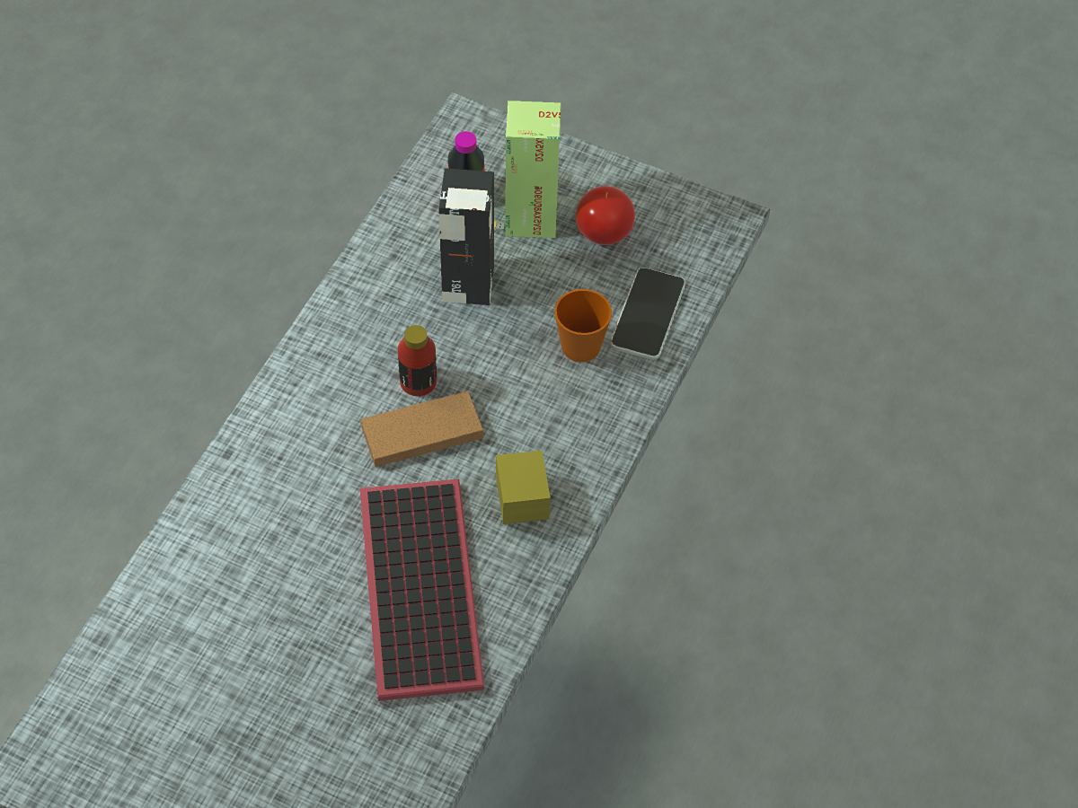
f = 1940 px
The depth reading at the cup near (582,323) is 8.8 ft.
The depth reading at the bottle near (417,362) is 8.4 ft.
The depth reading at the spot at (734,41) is 13.5 ft.
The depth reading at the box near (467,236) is 8.5 ft.
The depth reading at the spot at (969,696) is 10.7 ft.
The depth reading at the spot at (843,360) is 12.0 ft.
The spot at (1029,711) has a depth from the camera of 10.7 ft.
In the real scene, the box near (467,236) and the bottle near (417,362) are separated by 0.6 ft, point to point.
